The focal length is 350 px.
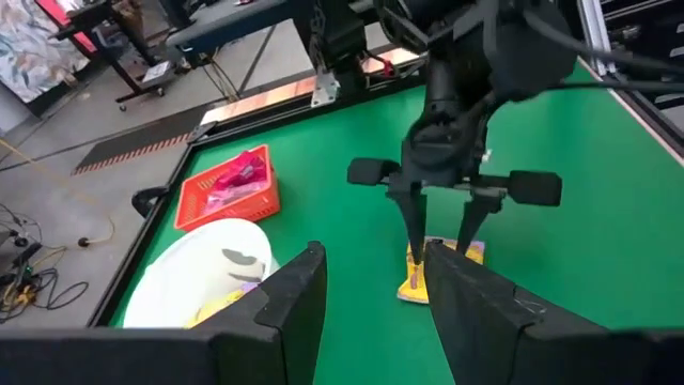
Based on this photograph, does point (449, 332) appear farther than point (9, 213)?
No

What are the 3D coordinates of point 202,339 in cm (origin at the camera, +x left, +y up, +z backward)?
(1.4, -1.5, -3.5)

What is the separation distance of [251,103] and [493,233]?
61.5cm

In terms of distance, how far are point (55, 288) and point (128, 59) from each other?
11.604 feet

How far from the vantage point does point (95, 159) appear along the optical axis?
331.3cm

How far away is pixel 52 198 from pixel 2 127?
2.918 meters

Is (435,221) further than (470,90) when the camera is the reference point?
Yes

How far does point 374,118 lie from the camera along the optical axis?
1.955 feet

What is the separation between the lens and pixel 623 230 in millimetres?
323

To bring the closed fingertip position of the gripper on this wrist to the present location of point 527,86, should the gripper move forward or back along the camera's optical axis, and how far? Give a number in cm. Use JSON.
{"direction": "forward", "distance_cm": 10.9}

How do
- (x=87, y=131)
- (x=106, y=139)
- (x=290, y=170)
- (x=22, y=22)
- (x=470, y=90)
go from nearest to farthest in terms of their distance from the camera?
(x=470, y=90), (x=290, y=170), (x=106, y=139), (x=87, y=131), (x=22, y=22)

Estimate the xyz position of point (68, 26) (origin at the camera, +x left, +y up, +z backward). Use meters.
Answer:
(2.884, 1.772, -3.577)

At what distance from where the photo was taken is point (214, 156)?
698 millimetres

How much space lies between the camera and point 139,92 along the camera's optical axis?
4.041 metres

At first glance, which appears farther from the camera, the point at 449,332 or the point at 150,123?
the point at 150,123

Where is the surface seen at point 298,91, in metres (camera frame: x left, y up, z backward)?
(0.100, 0.225, -0.745)

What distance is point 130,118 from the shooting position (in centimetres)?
375.4

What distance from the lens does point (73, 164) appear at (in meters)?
3.438

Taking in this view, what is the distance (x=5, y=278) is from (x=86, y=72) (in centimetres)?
420.8

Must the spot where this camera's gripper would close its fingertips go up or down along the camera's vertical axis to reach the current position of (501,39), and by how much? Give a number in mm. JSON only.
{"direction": "up", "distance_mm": 117}

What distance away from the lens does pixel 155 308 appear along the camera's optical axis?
1.106 feet

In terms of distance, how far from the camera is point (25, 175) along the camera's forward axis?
12.132ft

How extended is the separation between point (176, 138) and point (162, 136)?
24.4 centimetres

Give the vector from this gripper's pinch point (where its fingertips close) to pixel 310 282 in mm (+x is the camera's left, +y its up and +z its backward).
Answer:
(18, -1, 32)

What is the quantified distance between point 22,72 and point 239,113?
6112 mm

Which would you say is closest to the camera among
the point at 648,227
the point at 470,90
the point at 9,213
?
the point at 470,90

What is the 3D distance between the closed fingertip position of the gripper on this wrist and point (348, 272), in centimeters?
29.8
